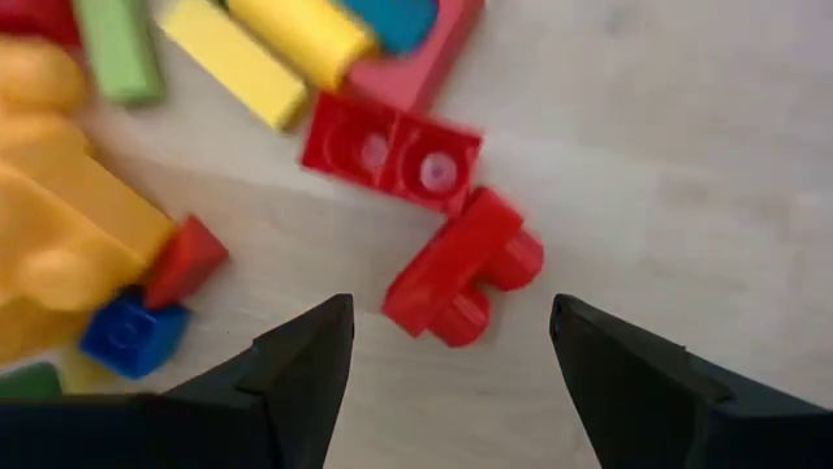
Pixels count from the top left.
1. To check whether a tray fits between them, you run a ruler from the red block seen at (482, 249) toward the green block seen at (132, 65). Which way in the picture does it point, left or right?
left
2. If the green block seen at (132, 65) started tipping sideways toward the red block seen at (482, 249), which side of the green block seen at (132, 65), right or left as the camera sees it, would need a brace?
right
